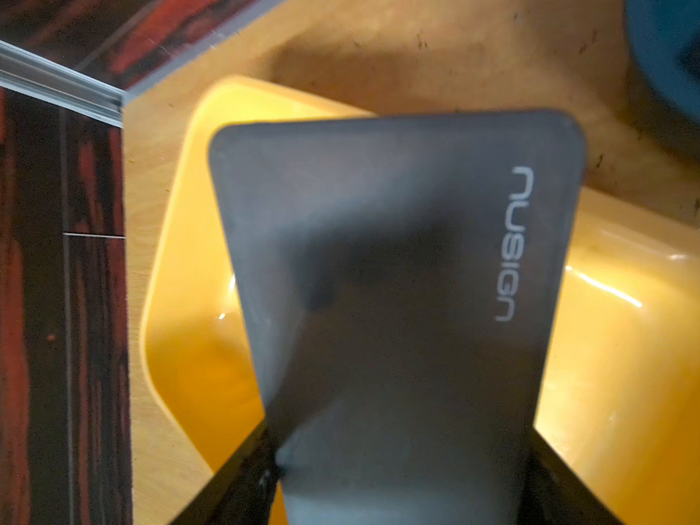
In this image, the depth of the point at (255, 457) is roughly 3 inches.
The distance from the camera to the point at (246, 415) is 11 inches.
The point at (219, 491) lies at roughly 3 inches from the camera.
